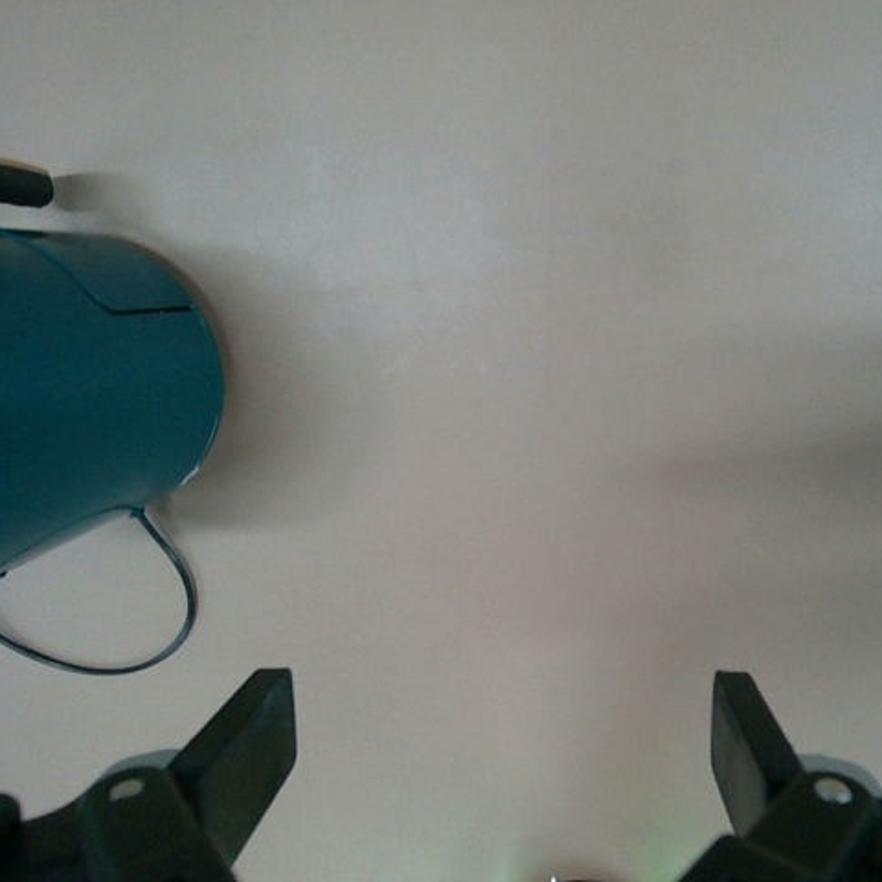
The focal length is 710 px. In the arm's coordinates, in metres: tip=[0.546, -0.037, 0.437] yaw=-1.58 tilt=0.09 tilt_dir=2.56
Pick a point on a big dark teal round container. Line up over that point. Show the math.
Big dark teal round container: at (87, 357)
Spot straight below the gripper: (561, 436)
Gap right in the image ≈ -0.294 m
Gap up in the image ≈ 0.077 m
Image right, in the arm's axes = (cos(yaw), sin(yaw)) = (cos(-1.58), sin(-1.58)) = (-0.009, -1.000)
Image up, in the arm's axes = (-sin(yaw), cos(yaw)) = (1.000, -0.009)
Move = gap right * image right + gap up * image up = -0.294 * (-0.009, -1.000) + 0.077 * (1.000, -0.009) = (0.080, 0.293) m
Target = tip + move = (0.546, -0.037) + (0.080, 0.293) = (0.626, 0.256) m
Distance to move = sqrt(0.080^2 + 0.293^2) = 0.304 m
Lined up before moving (within 0.02 m)? 0.304 >= 0.02, so no
